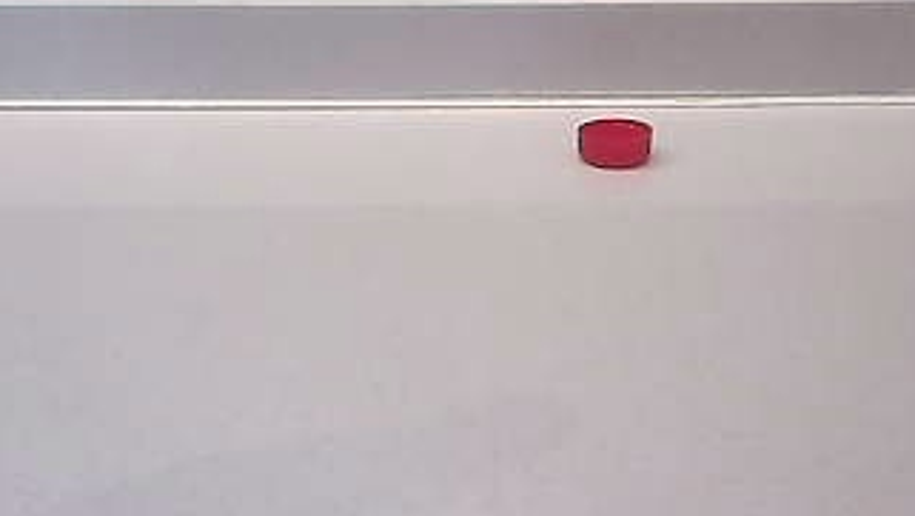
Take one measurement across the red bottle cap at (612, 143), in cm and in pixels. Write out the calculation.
Actual span ≈ 3.4 cm
Endpoints: (577, 143), (654, 143)
Span in pixels = 654 - 577 = 77 px
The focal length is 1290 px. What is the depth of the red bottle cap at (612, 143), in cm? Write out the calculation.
Depth = focal length × actual span / span in pixels = 1290 × 3.4 / 77 = 57.0 cm
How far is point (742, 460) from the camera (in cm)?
35.2
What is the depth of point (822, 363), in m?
0.402
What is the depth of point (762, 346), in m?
0.412
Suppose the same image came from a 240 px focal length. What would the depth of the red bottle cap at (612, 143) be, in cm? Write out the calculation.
Depth = focal length × actual span / span in pixels = 240 × 3.4 / 77 = 10.6 cm
